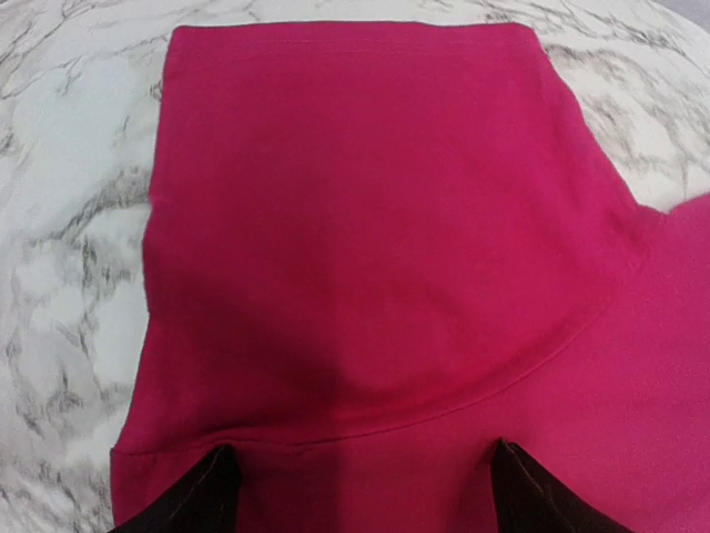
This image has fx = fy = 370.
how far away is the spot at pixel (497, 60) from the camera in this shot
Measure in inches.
5.4 inches
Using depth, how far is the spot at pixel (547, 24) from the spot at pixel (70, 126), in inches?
9.4 inches
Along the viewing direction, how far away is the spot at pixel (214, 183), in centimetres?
11.3 centimetres
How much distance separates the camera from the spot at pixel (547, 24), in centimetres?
15.4 centimetres
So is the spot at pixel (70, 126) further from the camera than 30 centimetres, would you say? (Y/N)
N
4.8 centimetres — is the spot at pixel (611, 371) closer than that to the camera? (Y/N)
N
